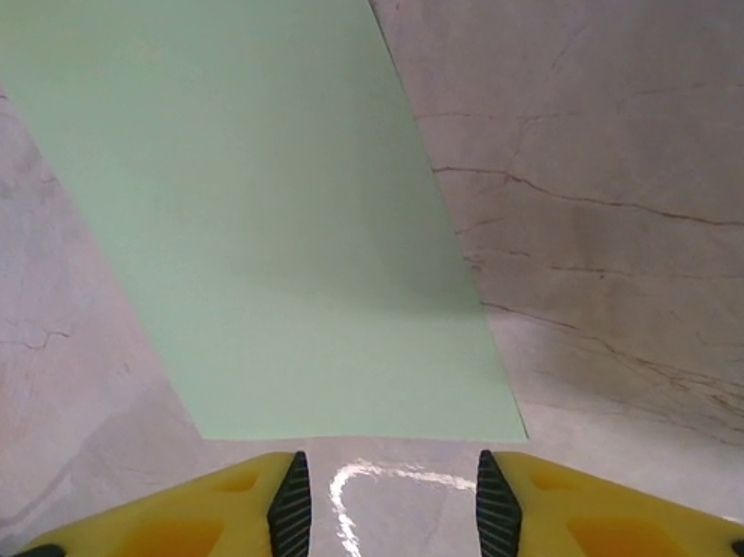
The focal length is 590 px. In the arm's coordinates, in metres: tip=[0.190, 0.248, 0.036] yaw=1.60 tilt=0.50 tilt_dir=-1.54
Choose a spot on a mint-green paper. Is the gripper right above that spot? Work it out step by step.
Mint-green paper: pixel (184, 45)
Spot straight below the gripper: (460, 382)
Gap right in the image ≈ -0.057 m
Gap up in the image ≈ 0.060 m
Image right, in the arm's axes = (cos(yaw), sin(yaw)) = (cos(1.60), sin(1.60)) = (-0.029, 1.000)
Image up, in the arm's axes = (-sin(yaw), cos(yaw)) = (-1.000, -0.029)
Move = gap right * image right + gap up * image up = -0.057 * (-0.029, 1.000) + 0.060 * (-1.000, -0.029) = (-0.058, -0.059) m
Target = tip + move = (0.190, 0.248) + (-0.058, -0.059) = (0.132, 0.189) m
Length of the move = sqrt((-0.058)^2 + (-0.059)^2) = 0.083 m
Lined up (within 0.02 m)? 0.083 >= 0.02, so no
